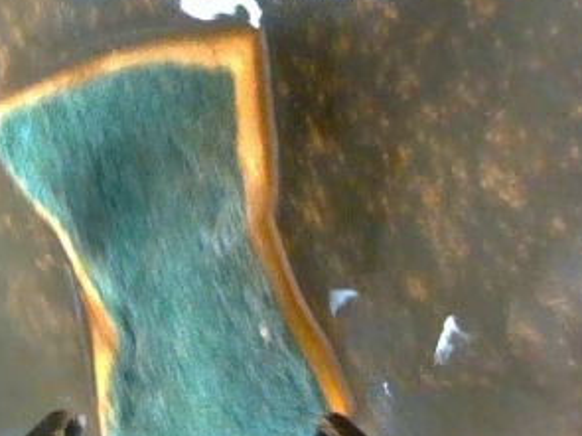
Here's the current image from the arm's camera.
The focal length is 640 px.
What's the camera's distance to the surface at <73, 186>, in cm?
11.9 centimetres.
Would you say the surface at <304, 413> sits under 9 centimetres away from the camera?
No.
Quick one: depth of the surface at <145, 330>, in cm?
12.6 centimetres.
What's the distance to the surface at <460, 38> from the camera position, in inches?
5.4 inches.
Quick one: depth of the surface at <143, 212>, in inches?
4.8 inches.
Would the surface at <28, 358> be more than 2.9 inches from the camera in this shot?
Yes.
